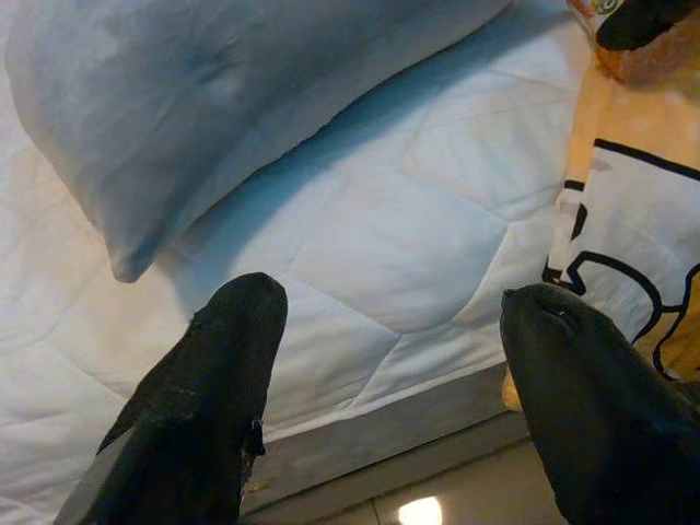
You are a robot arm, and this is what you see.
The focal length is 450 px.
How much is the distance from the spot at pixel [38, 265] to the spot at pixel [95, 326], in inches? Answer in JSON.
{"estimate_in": 3.0}
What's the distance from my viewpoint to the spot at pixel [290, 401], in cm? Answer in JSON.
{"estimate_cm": 31.5}
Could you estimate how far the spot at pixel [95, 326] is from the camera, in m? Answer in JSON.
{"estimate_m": 0.307}
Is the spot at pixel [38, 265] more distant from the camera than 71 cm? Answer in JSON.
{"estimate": false}
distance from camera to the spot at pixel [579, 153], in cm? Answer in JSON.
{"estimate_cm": 29.4}
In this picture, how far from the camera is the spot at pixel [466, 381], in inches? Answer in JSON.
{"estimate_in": 13.5}
